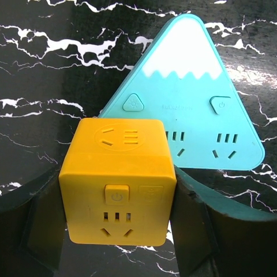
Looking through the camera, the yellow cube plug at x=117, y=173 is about 0.110 meters away.
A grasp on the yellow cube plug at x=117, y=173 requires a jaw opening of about 0.058 meters.
